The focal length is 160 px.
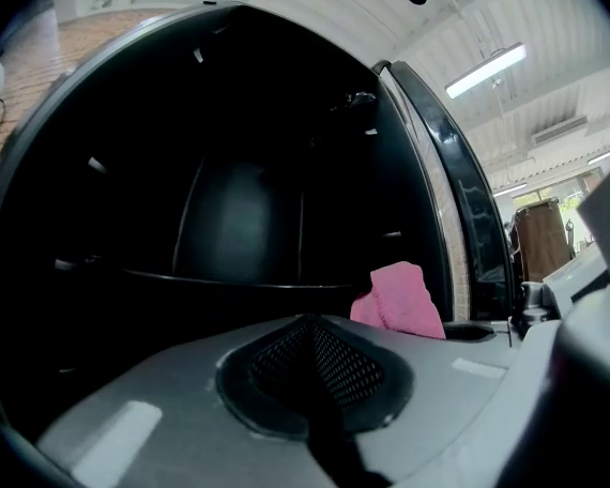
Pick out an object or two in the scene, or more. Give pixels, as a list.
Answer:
- shelf (237, 280)

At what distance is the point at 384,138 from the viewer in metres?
0.224

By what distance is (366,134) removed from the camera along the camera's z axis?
0.846ft

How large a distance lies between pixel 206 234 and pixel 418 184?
1.273ft

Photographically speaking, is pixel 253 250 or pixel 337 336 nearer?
pixel 337 336

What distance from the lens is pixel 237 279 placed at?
0.327m

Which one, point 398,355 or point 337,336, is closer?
point 398,355

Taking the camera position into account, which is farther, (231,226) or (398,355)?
(231,226)

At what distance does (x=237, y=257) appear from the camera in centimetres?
33.7

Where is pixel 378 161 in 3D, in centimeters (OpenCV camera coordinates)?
(12.2, -13.8, 23.6)

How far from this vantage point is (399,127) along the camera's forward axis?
0.199 m

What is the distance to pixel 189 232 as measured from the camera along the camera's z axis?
0.295 m

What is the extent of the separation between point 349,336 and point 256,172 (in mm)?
423

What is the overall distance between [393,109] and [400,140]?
77 millimetres

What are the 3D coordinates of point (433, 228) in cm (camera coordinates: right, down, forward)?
(15.2, -1.7, 15.9)

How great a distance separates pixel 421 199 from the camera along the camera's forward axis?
174mm

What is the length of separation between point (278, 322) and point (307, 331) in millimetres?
21

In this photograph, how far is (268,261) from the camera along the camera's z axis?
0.368m
